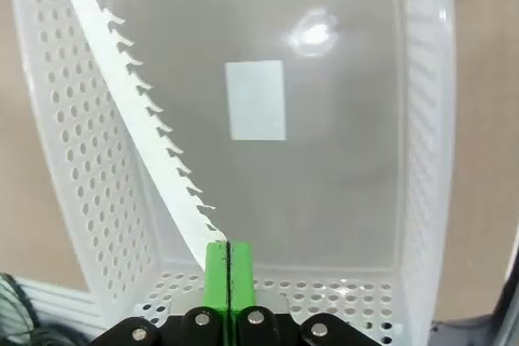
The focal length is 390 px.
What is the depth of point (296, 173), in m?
0.25
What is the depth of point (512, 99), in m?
0.20
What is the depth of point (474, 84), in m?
0.20
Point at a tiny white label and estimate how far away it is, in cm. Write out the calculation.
Location: (254, 81)
Edges: (253, 62), (257, 139)
Apparent span = √((257 − 253)² + (139 − 62)²) = 77 px
Physical span ≈ 4.9 cm
Depth = focal length × physical span ÷ apparent span = 390 × 4.9 ÷ 77 = 24.8 cm
